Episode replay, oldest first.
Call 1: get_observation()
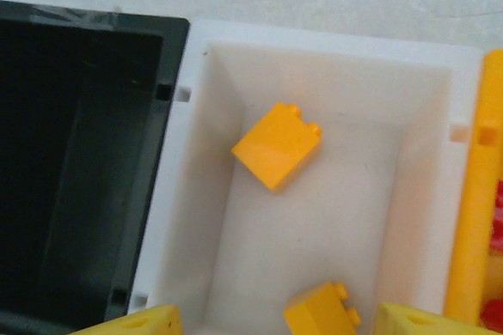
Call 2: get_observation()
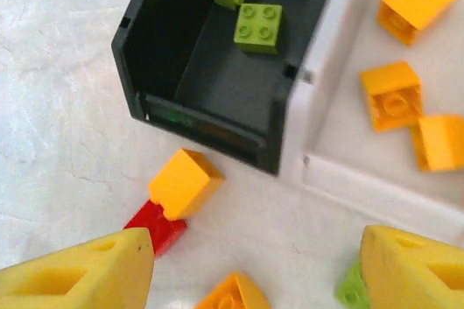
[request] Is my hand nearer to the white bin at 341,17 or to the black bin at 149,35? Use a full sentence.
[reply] Measured against the white bin at 341,17 and the black bin at 149,35, the gripper tips sit closer to the white bin.
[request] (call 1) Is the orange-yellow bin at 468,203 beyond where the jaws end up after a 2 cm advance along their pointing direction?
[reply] yes
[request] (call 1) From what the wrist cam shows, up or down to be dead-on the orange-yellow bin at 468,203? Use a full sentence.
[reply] The gripper, to aim squarely at the orange-yellow bin at 468,203, must move in the image up.
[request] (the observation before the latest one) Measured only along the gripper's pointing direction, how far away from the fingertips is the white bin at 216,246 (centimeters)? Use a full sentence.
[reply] The fingertips would draw even with the white bin at 216,246 after a forward move of 10.4 cm.
